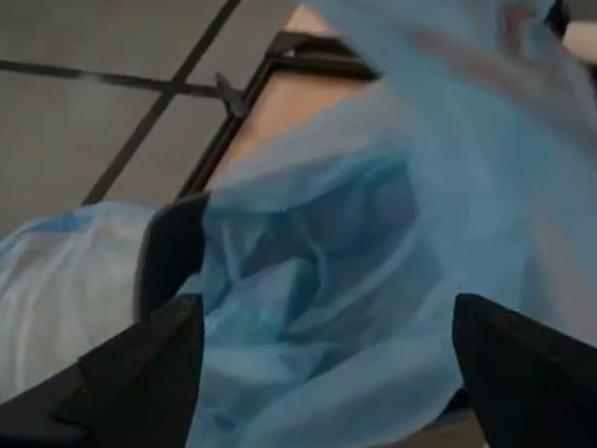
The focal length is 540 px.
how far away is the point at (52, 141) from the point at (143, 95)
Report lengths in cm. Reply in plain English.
It's about 41.3 cm.
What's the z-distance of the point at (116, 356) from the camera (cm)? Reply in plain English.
I'd say 7.7 cm.
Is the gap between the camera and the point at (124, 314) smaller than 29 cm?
nope
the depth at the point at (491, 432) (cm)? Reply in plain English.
9.3 cm or so.
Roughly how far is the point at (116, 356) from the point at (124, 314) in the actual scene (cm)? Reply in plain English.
They're about 45.4 cm apart.
